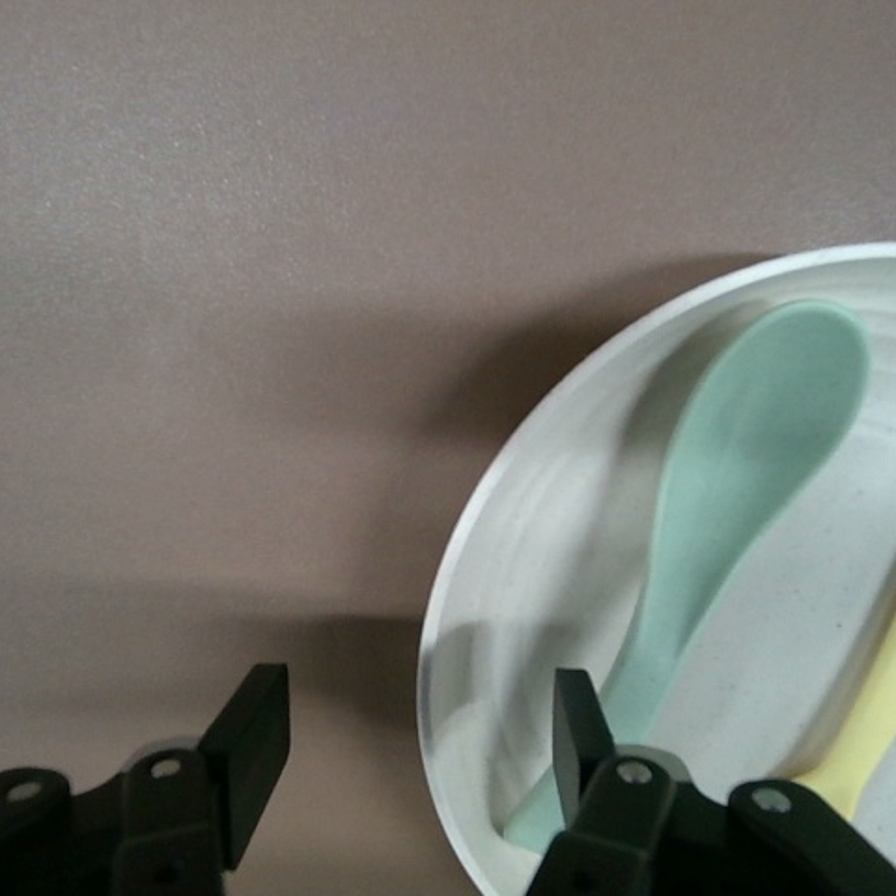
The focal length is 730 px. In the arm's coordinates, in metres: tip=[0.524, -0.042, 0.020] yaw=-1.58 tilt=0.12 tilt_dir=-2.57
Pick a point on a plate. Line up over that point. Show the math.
Plate: at (536, 592)
Where the gripper would land: (419, 725)
Offset right in the picture ≈ 0.031 m
Offset up in the picture ≈ 0.023 m
Picture right, in the arm's axes = (cos(yaw), sin(yaw)) = (cos(-1.58), sin(-1.58)) = (-0.009, -1.000)
Picture up, in the arm's axes = (-sin(yaw), cos(yaw)) = (1.000, -0.009)
Move = offset right × picture right + offset up × picture up = 0.031 × (-0.009, -1.000) + 0.023 × (1.000, -0.009) = (0.023, -0.031) m
Goal = tip + move = (0.524, -0.042) + (0.023, -0.031) = (0.547, -0.073) m
Distance to move = √(0.023² + (-0.031)²) = 0.039 m
Lined up to begin with (within 0.02 m)? 0.039 ≥ 0.02, so no
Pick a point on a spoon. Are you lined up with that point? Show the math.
Spoon: at (771, 406)
Where the gripper would land: (419, 725)
Offset right in the picture ≈ 0.082 m
Offset up in the picture ≈ 0.071 m
Picture right, in the arm's axes = (cos(yaw), sin(yaw)) = (cos(-1.58), sin(-1.58)) = (-0.009, -1.000)
Picture up, in the arm's axes = (-sin(yaw), cos(yaw)) = (1.000, -0.009)
Move = offset right × picture right + offset up × picture up = 0.082 × (-0.009, -1.000) + 0.071 × (1.000, -0.009) = (0.070, -0.083) m
Goal = tip + move = (0.524, -0.042) + (0.070, -0.083) = (0.594, -0.125) m
Distance to move = √(0.070² + (-0.083)²) = 0.109 m
Lined up (within 0.02 m)? 0.109 ≥ 0.02, so no
